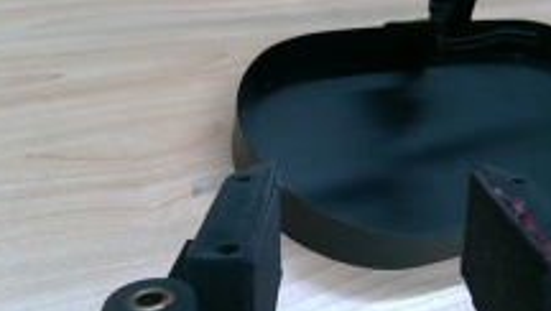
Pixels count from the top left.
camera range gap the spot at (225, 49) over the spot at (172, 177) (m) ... 0.078
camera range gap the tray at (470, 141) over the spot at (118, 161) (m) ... 0.051
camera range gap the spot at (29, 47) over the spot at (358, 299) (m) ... 0.083
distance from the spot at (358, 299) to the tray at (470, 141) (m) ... 0.141
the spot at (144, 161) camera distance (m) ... 0.289
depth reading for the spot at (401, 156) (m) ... 0.318
